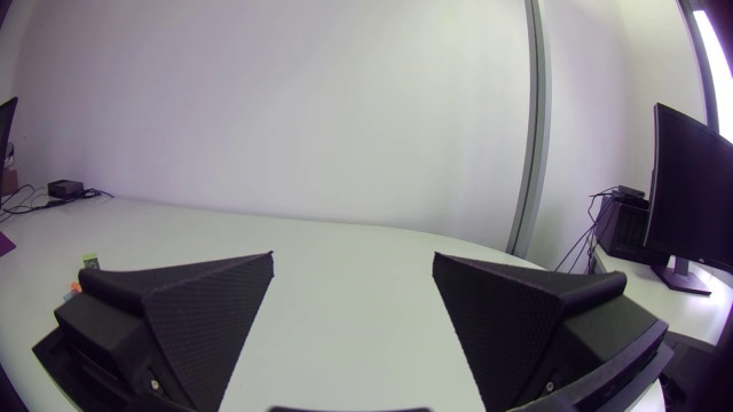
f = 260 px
Depth comparison of point (520, 253) and point (443, 362): the farther is point (520, 253).
Relative to the camera, point (369, 155) sits at a depth of 781 millimeters.
The camera is separated from point (385, 134) by 773 millimeters.
